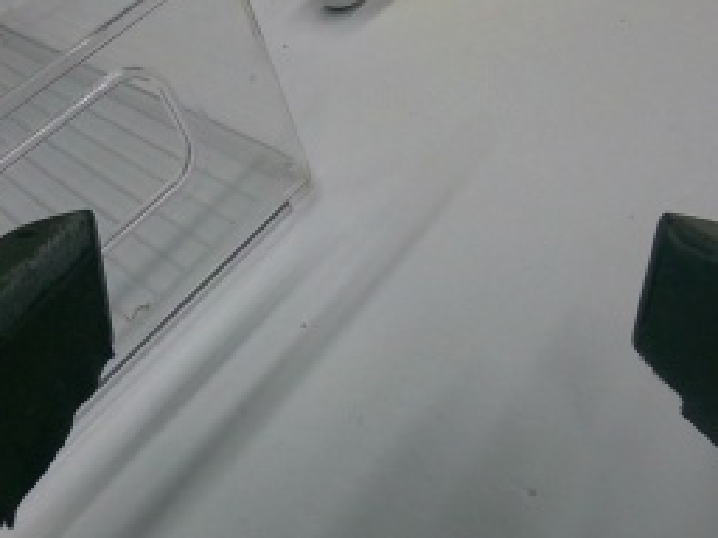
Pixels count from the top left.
For my depth test, please say which of the spot at pixel (598, 519) and the spot at pixel (593, 326) is the farther object. The spot at pixel (593, 326)
The spot at pixel (427, 365) is less than 0.06 m from camera, true? No
Camera-wise, the spot at pixel (354, 435) or the spot at pixel (587, 74), which is closer? The spot at pixel (354, 435)
